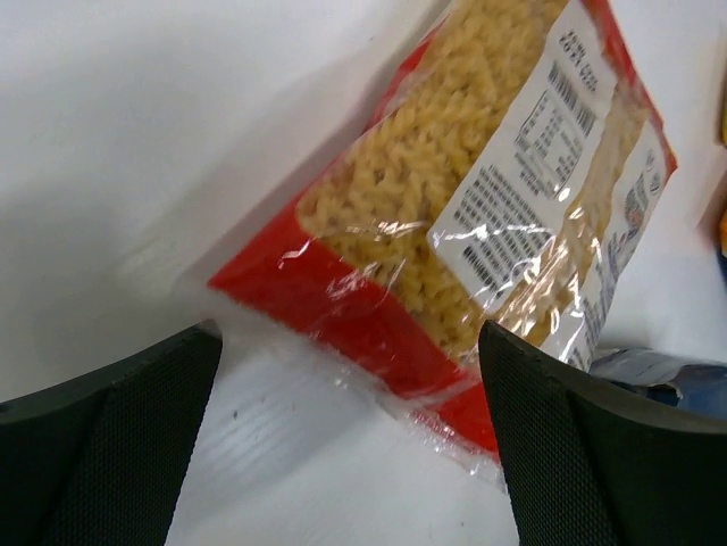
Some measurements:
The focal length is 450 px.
Prompt: Give the depth of pixel column 310, row 345 relative to the camera. No need to be exact.
Response: 17 centimeters

Prompt: Pixel column 442, row 116 is how far from pixel column 145, row 403? No need to be exact.
Response: 13 centimeters

Prompt: What's the camera depth reading for pixel column 609, row 514? No need to be exact.
Response: 7 centimeters

Prompt: What's the camera's distance to pixel column 145, row 403? No need to be exact.
Response: 10 centimeters

